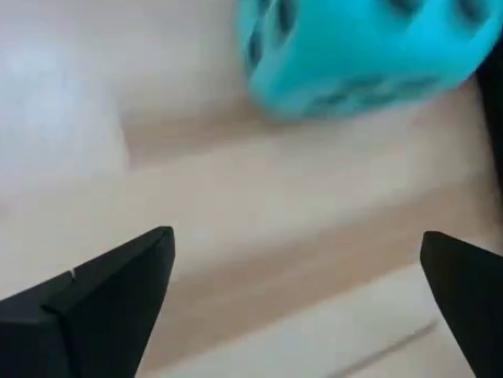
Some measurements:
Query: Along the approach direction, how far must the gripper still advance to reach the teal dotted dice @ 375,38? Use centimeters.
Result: 1.6 centimeters
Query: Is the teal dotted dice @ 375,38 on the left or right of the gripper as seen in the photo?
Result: right
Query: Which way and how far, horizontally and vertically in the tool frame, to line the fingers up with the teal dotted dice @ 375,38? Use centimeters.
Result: 2.1 centimeters to the right / 5.8 centimeters up
